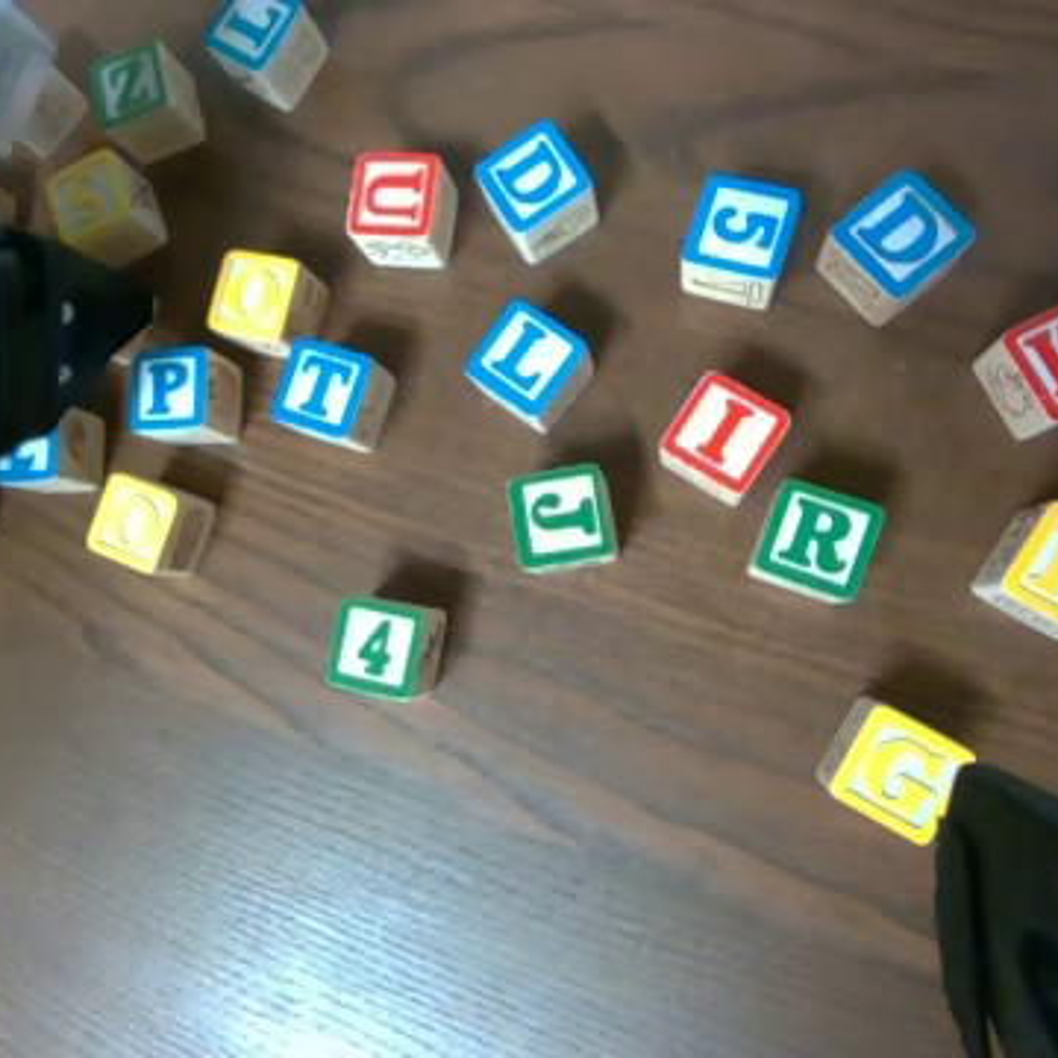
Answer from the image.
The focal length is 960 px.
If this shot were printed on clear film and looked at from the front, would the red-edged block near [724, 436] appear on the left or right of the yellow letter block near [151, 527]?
right
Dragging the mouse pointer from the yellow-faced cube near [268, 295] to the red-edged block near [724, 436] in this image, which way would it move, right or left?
right
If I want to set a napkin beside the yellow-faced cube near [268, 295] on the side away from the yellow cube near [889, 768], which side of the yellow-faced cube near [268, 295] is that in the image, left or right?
left
